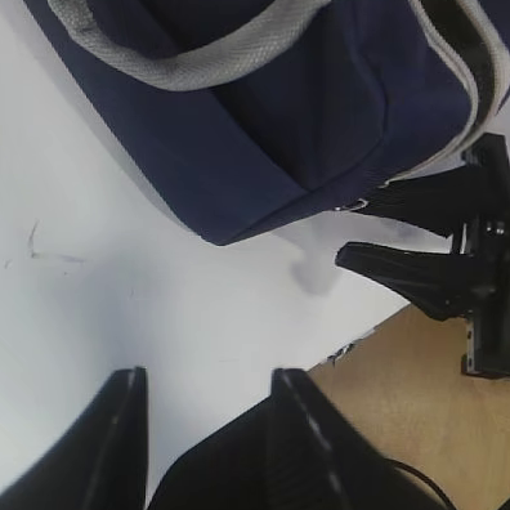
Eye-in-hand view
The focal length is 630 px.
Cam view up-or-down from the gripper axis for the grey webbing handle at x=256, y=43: Up.
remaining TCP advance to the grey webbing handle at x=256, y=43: 14 centimetres.
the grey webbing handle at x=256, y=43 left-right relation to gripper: Right.
